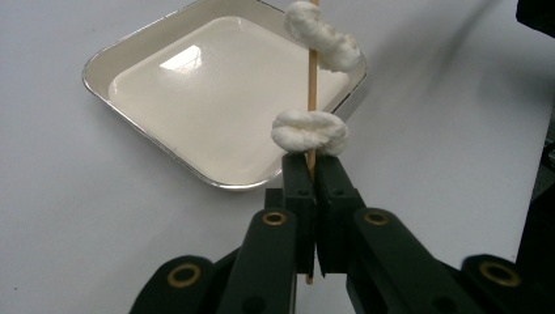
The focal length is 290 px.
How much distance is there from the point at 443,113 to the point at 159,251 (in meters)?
0.206

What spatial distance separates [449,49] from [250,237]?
27.1cm

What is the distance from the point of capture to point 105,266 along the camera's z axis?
133 millimetres

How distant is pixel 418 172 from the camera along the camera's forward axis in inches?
6.89

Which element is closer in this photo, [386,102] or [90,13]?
[386,102]

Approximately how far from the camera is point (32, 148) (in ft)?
0.542

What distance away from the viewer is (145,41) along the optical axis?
0.208 meters

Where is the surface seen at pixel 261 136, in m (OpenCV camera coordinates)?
(-0.011, -0.013, 0.179)

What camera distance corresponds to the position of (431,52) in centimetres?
24.6

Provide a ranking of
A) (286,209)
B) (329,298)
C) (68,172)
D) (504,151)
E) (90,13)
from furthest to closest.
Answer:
(90,13), (504,151), (68,172), (329,298), (286,209)

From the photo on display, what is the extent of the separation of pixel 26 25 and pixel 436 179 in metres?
0.327

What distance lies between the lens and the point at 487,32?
27.0cm

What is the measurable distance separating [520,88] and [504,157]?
0.269 feet

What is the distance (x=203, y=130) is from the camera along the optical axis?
179 mm

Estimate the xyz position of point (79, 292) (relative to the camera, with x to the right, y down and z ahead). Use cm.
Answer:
(-8.9, 6.0, 12.6)

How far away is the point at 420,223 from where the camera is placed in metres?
0.156

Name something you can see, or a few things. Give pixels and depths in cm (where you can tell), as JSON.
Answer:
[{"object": "thin wooden skewer", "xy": [312, 79]}, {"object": "white tray", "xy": [157, 98], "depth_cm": 19.1}]

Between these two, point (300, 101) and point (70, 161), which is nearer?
point (70, 161)
